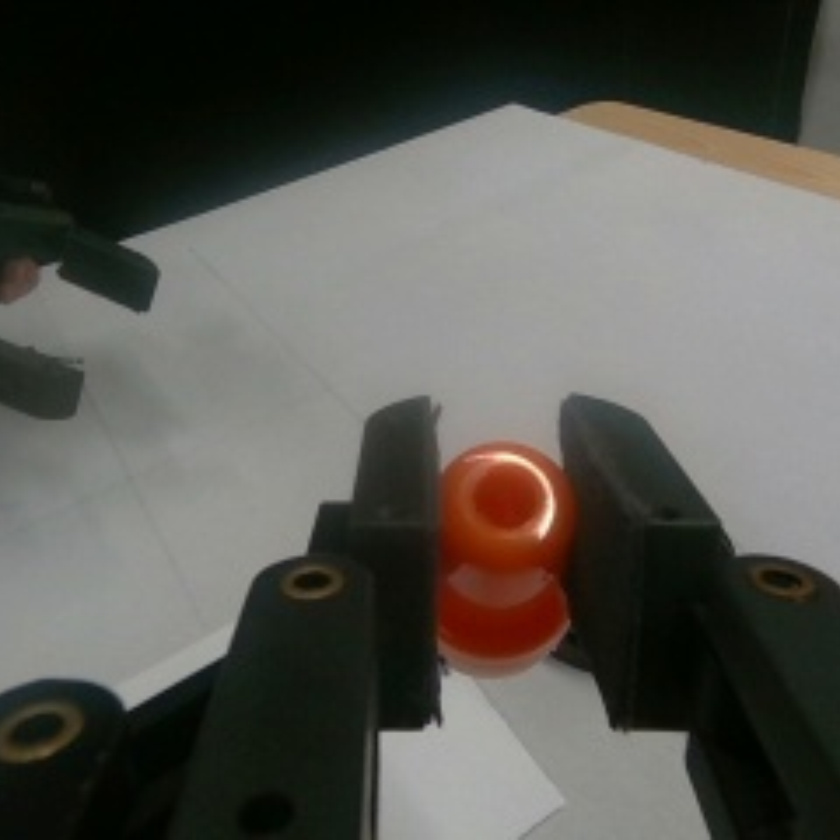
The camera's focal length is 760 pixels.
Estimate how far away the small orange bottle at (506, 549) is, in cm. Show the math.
Physical size ≈ 3.0 cm
Endpoints: (503, 674), (510, 443)
Apparent size = sqrt((510 - 503)^2 + (674 - 443)^2) = 231 px
Depth = focal length * physical size / apparent size = 760 * 3.0 / 231 = 9.9 cm
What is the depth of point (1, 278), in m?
0.316
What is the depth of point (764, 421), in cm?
28.7
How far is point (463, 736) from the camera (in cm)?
20.6
